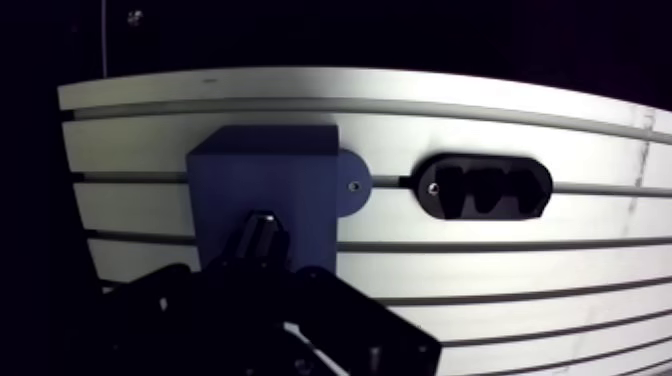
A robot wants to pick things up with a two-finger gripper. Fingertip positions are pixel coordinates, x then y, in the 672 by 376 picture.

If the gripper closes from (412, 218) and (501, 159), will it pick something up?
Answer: No

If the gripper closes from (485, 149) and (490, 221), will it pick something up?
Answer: Yes

